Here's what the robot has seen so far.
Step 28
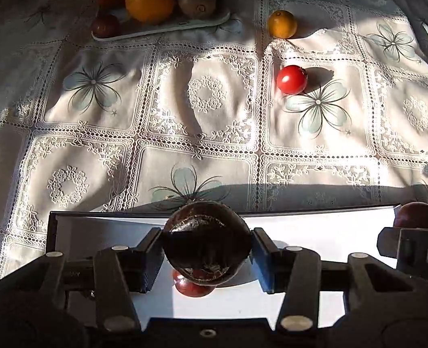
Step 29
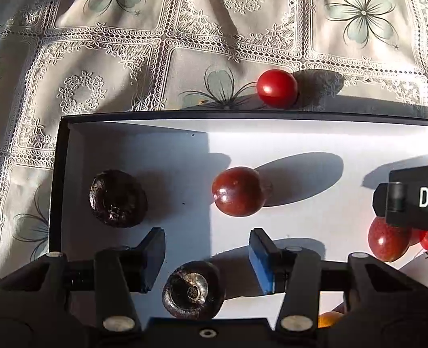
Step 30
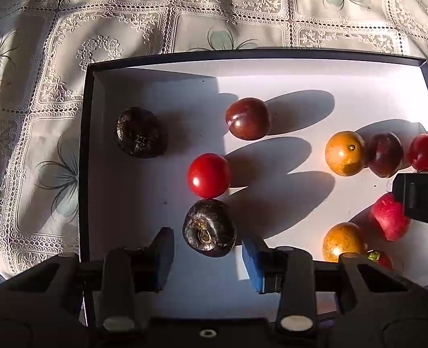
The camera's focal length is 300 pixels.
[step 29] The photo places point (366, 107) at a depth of 251 millimetres.
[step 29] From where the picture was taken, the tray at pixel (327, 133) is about 234 millimetres away.
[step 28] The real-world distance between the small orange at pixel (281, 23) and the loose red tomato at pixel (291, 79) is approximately 83 millimetres.
